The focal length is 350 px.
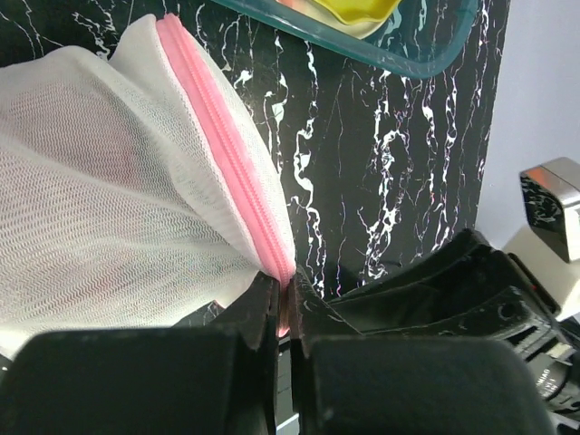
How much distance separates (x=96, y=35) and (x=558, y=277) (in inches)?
12.98

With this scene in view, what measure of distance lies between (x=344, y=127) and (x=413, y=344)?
0.393 metres

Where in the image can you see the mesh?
[109,181]

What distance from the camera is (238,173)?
122mm

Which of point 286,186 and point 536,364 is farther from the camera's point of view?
point 286,186

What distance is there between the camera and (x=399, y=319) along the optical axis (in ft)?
0.716

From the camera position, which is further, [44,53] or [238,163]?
[44,53]

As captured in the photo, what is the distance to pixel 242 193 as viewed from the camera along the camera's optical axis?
12.3cm

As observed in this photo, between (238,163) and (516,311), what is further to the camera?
(516,311)

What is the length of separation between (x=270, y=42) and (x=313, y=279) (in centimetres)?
27.4

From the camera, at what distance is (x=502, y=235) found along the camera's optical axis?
0.669 meters

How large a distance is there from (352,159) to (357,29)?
14.0cm

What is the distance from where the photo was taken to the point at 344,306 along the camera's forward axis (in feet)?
0.719

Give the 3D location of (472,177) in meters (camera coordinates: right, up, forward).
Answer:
(0.312, 0.075, 0.604)

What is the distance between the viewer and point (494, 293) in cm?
19.4

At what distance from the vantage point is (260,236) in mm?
124

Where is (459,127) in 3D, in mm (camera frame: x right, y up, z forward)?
(259, 144, 539)

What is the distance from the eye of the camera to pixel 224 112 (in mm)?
119
